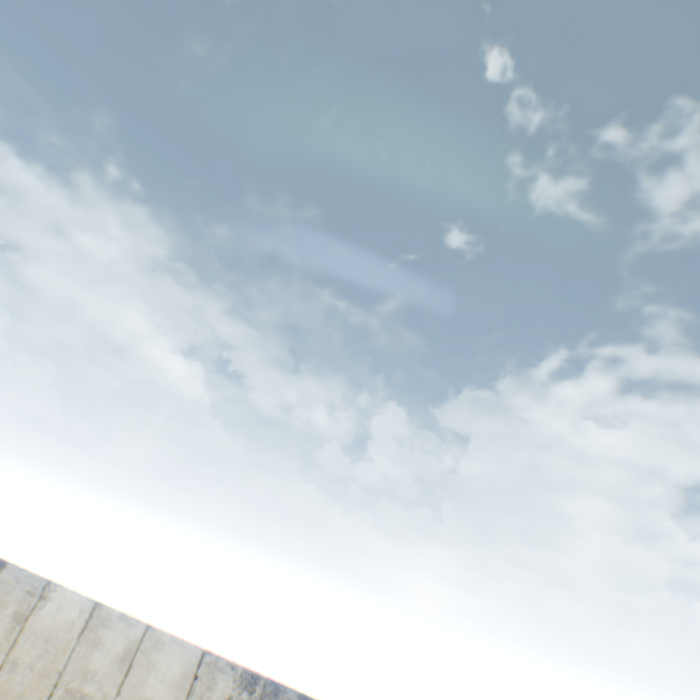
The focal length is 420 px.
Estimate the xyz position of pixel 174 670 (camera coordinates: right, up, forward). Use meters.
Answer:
(-3.12, -5.60, 7.31)

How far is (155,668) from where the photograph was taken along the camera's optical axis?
735 centimetres

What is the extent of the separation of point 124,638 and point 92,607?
92 centimetres

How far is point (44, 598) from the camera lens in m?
8.11

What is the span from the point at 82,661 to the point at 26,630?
141 centimetres

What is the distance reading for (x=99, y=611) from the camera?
25.9ft

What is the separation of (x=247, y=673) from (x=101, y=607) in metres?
3.17

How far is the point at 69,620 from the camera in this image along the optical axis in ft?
25.8

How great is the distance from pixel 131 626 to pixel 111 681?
81 centimetres

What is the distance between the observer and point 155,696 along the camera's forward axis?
7.15 m

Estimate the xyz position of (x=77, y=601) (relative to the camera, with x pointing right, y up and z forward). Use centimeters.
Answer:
(-538, -489, 802)

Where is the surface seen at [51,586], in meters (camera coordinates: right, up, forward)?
(-6.05, -4.72, 8.21)

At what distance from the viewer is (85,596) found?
806 cm

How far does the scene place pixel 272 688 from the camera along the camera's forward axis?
7.07 meters

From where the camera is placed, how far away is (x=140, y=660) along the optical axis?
743 cm

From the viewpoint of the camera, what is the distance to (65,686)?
7.33 meters
